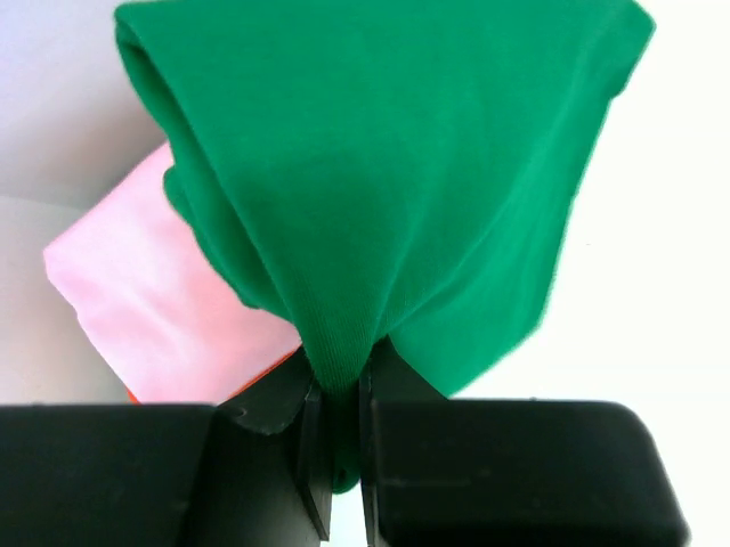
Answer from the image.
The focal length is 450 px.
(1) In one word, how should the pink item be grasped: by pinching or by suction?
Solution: Pinching
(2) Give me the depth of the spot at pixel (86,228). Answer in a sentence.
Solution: Judging by eye, the spot at pixel (86,228) is 37.2 cm from the camera.
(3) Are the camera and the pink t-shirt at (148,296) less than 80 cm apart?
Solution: yes
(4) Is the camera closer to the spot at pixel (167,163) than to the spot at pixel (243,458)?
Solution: no
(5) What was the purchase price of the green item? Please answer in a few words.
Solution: The photo cannot tell.
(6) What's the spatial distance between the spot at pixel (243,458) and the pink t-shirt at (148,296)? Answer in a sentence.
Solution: The Euclidean distance from the spot at pixel (243,458) to the pink t-shirt at (148,296) measures 35.5 cm.
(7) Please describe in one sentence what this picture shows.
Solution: A black two-jawed gripper pinches a piece of green fabric above a pale surface, with pink fabric and a sliver of red-orange material visible behind it.
